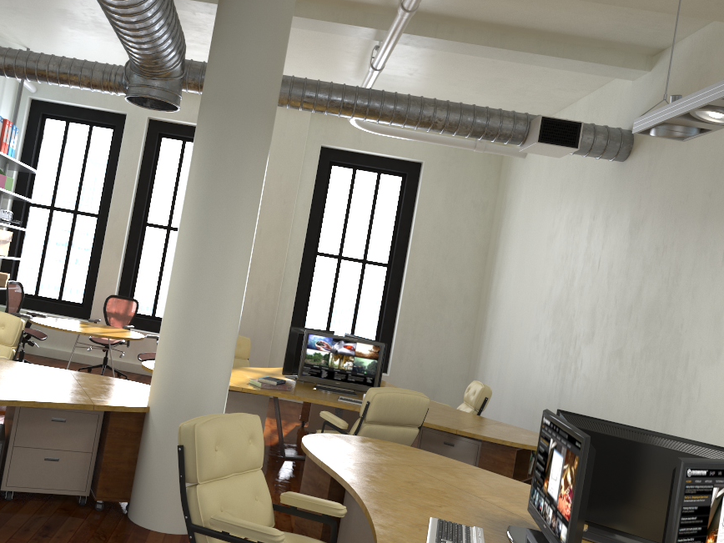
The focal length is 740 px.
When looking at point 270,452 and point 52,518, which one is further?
point 270,452

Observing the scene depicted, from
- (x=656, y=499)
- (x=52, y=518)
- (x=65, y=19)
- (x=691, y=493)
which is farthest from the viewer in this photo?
(x=65, y=19)

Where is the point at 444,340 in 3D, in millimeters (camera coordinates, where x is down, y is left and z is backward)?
(1045, -1203, -11618)

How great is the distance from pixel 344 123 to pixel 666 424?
674 cm

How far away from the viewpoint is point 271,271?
11.1 m

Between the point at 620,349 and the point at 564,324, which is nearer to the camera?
the point at 620,349

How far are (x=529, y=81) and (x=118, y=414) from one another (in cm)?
617

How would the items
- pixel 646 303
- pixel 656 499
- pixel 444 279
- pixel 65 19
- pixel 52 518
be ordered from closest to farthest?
pixel 656 499 < pixel 52 518 < pixel 646 303 < pixel 65 19 < pixel 444 279

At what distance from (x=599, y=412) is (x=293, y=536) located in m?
4.66

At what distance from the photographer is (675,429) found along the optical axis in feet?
20.3

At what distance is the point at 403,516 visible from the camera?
134 inches

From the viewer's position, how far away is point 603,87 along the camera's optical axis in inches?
339

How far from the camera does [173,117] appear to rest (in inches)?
438

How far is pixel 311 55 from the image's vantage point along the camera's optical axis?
8747 mm

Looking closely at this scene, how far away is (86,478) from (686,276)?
485 cm

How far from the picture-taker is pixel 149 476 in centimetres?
460

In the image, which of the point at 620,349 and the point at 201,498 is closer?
the point at 201,498

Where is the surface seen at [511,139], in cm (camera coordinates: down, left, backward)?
(-130, -144, -762)

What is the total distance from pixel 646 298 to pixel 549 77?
9.46 ft

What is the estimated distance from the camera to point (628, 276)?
24.1ft

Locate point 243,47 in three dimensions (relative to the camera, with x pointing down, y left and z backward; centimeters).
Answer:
(-145, 76, -470)

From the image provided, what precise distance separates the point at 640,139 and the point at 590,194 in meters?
1.01

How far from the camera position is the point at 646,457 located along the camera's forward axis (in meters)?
3.71
